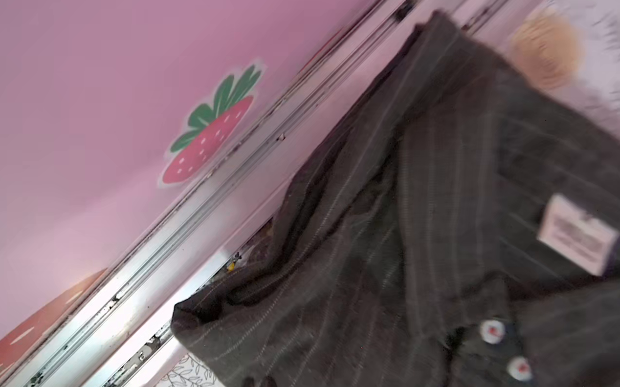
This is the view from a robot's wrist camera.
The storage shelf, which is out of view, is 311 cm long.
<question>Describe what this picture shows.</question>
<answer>A dark pinstriped garment with a collar, buttons and a pale label lies beside metal rails and a pink surface decorated with a strawberry.</answer>
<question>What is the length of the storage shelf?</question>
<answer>The storage shelf is 311 cm long.</answer>
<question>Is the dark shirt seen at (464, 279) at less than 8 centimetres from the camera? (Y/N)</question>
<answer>N</answer>
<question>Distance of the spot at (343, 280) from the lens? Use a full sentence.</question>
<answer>From the look of it, the spot at (343, 280) is 15.6 centimetres from the camera.</answer>
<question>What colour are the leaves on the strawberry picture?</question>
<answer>Green</answer>
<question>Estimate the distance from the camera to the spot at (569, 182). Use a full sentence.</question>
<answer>The distance from the camera to the spot at (569, 182) is 17.1 centimetres.</answer>
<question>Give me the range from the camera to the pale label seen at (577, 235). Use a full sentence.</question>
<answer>The distance between the lens and the pale label seen at (577, 235) is 16.9 centimetres.</answer>
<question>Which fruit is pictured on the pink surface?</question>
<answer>The fruit pictured there is a strawberry.</answer>
